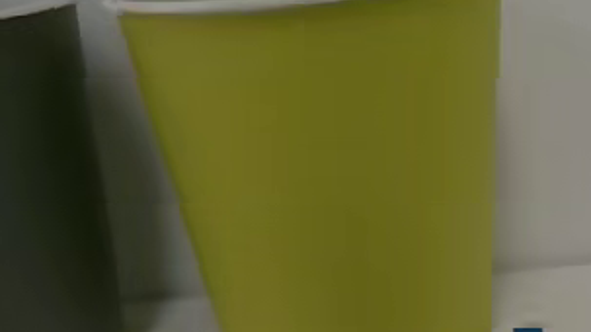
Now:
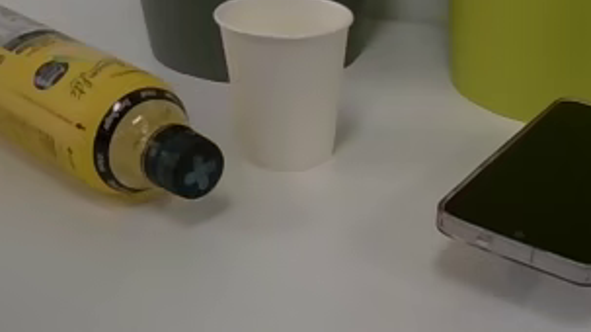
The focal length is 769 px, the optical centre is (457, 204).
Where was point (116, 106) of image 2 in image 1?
out of view
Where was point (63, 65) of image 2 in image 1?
out of view
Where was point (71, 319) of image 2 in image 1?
out of view
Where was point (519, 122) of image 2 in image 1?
out of view
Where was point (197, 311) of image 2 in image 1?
out of view
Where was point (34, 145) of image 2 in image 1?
out of view
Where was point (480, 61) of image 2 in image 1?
out of view
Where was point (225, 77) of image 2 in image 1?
out of view
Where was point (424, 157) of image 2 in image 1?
out of view
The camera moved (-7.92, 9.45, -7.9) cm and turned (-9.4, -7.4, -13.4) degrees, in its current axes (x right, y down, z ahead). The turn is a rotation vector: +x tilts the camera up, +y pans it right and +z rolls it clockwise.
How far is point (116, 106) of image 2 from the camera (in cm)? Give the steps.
Match in image 1: out of view, so can't triangulate
Depth ≈ 35.8 cm
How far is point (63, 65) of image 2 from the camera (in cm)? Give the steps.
Match in image 1: out of view, so can't triangulate
Depth ≈ 37.8 cm
